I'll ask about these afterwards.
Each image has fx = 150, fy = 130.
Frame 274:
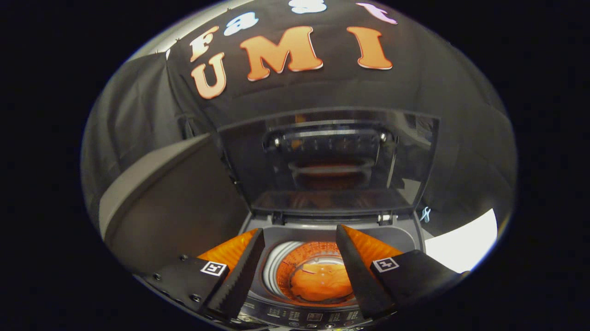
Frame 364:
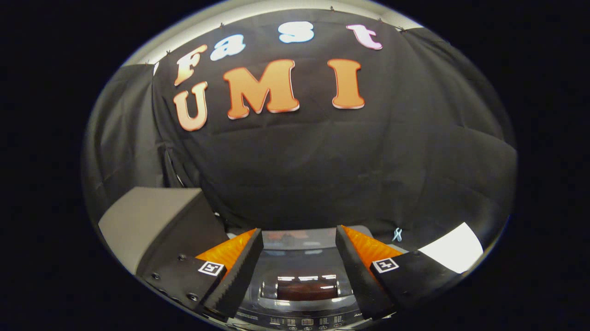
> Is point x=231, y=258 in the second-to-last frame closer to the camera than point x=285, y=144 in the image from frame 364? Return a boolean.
true
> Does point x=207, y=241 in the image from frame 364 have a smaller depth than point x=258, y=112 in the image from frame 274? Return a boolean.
true
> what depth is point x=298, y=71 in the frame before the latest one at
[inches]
21.6 inches
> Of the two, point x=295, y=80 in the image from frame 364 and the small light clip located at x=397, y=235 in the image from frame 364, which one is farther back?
the small light clip located at x=397, y=235 in the image from frame 364
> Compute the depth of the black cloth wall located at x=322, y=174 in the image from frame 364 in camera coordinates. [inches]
31.0 inches
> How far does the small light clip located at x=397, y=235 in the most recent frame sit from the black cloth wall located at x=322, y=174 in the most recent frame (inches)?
34.7 inches
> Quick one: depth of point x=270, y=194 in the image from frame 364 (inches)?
34.4 inches
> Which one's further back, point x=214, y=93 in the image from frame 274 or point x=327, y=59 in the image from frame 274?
point x=214, y=93 in the image from frame 274
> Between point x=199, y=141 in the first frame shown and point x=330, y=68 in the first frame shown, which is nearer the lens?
point x=199, y=141 in the first frame shown
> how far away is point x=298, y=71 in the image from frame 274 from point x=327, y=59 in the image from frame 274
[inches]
6.0 inches
